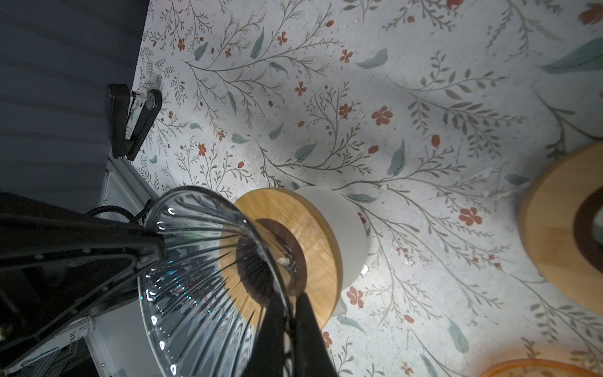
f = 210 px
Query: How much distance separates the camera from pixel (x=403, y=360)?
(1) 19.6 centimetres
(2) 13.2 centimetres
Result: (1)
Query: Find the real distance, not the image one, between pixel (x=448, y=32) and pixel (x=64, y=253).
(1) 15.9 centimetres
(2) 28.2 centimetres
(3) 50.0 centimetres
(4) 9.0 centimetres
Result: (2)
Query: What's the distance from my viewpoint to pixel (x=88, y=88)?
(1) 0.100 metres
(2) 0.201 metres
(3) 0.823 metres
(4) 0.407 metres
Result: (4)
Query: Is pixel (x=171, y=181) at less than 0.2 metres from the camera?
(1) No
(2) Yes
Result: (1)
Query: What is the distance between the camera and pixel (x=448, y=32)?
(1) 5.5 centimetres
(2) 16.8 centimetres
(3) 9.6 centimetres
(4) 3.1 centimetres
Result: (2)
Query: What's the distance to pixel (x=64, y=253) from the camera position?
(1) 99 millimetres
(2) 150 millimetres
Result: (1)
